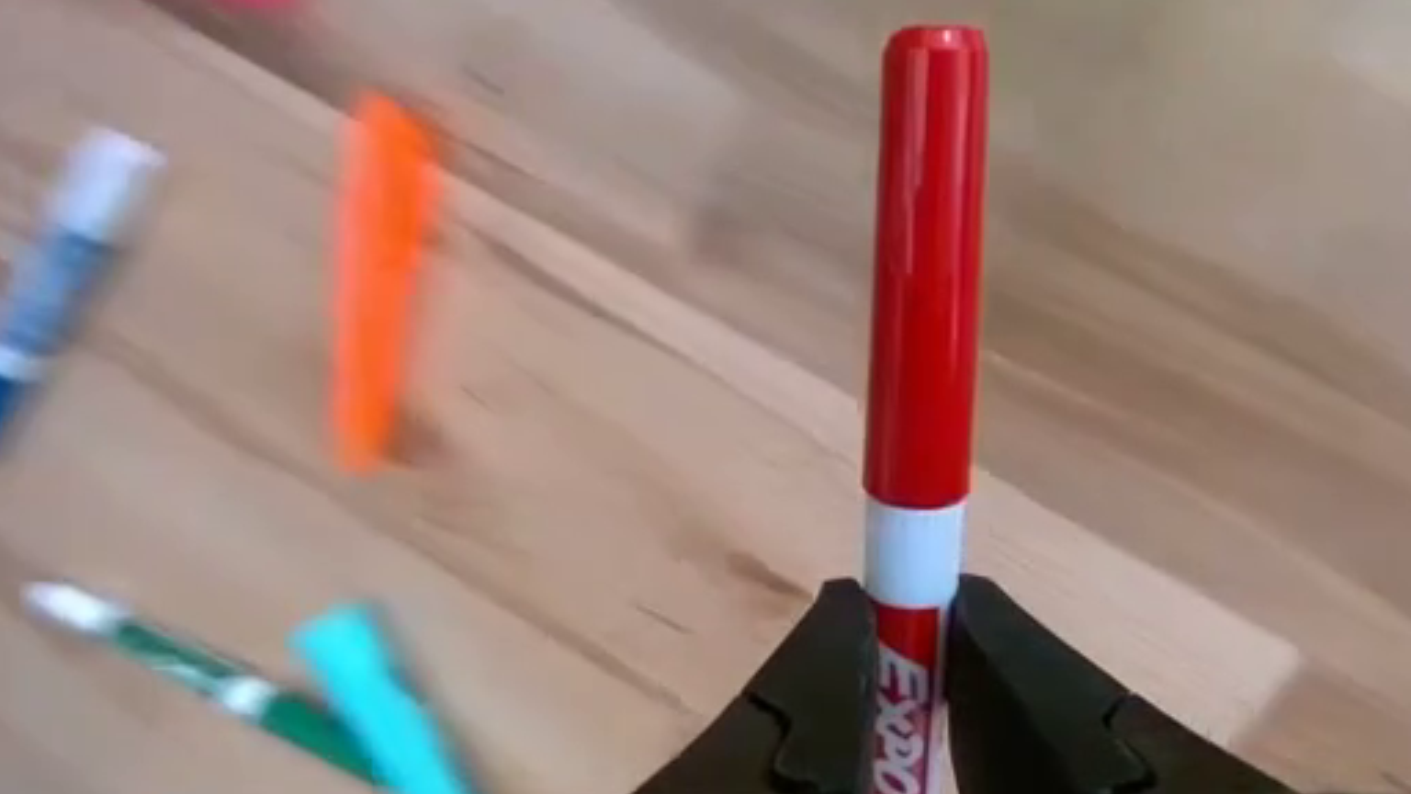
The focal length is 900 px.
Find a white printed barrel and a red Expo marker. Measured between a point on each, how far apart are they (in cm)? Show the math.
White printed barrel: at (913, 585), depth ~ 9.2 cm
Red Expo marker: at (927, 293), depth ~ 8.4 cm
Offset across the image ~ 2.9 cm
Depth offset = 9.2 - 8.4 = 0.8 cm
Distance = sqrt(offset across the image**2 + depth offset**2) = sqrt(2.9**2 + 0.8**2) = 3.0 cm
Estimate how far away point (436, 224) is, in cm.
20.0
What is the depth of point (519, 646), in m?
0.228
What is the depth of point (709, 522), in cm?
19.9
